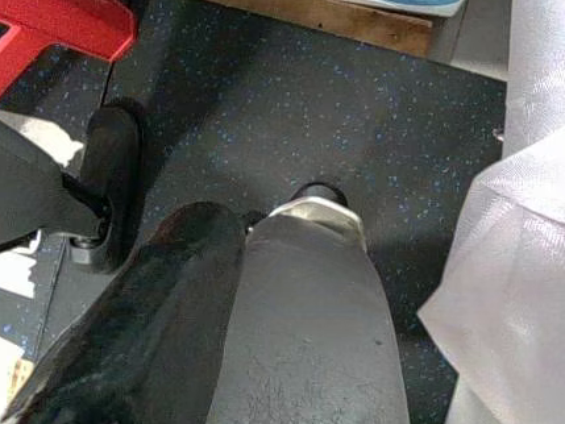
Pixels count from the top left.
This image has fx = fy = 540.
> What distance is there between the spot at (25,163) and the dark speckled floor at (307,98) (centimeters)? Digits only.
30.5
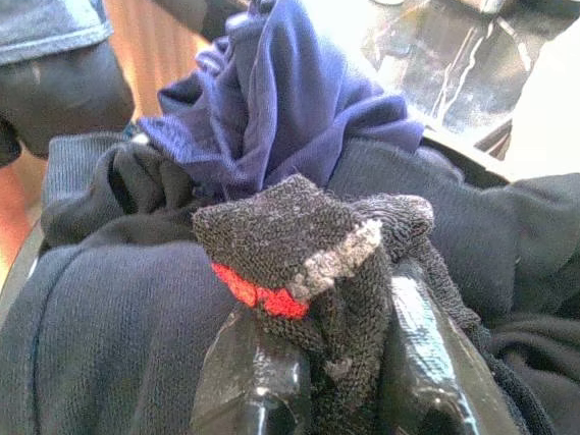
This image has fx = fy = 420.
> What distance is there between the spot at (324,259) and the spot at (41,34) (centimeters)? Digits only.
51.7
